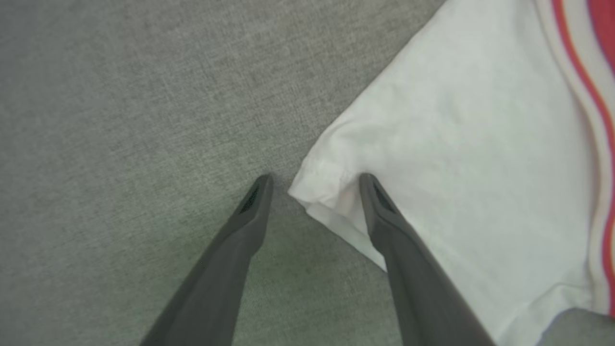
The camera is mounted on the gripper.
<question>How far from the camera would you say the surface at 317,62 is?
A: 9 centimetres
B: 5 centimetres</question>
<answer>A</answer>
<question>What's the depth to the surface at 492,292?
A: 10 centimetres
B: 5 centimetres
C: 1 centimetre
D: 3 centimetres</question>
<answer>A</answer>
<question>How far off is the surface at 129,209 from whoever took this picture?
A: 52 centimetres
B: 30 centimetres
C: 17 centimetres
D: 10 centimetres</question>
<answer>D</answer>
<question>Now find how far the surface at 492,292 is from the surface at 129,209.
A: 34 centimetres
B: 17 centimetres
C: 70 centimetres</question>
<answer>B</answer>
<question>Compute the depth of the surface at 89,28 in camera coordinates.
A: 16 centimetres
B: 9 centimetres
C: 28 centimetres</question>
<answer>B</answer>
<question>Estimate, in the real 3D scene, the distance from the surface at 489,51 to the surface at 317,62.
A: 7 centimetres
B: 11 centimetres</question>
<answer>A</answer>
